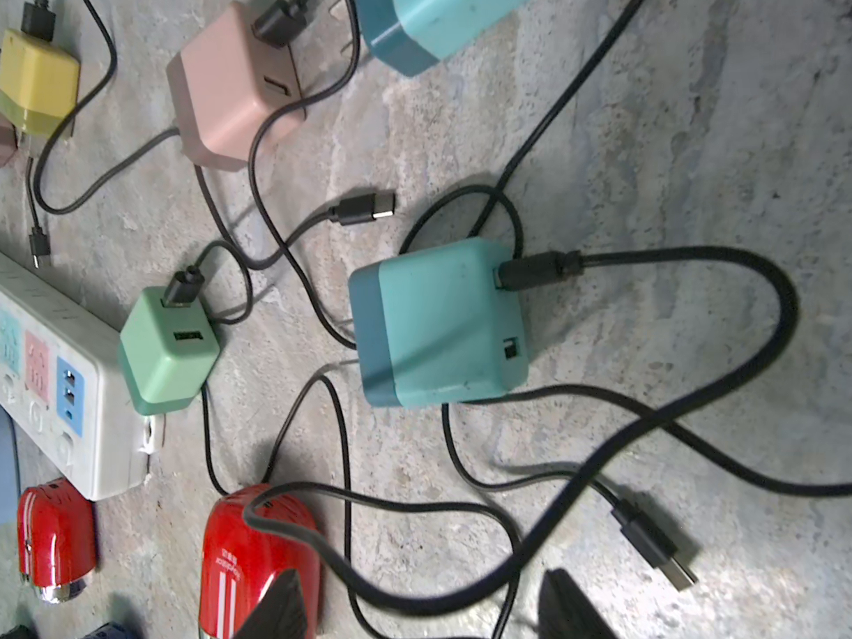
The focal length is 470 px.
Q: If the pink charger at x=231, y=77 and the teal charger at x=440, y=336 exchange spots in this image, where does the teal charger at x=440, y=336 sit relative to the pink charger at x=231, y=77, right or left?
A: left
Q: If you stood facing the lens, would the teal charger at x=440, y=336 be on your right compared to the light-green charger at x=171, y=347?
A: no
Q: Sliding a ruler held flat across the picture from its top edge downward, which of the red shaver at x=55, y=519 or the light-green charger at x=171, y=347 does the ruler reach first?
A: the light-green charger
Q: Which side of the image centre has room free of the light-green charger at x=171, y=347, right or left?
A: right
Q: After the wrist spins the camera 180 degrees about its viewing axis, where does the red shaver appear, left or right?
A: right
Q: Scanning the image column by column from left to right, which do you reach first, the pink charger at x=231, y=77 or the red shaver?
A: the red shaver
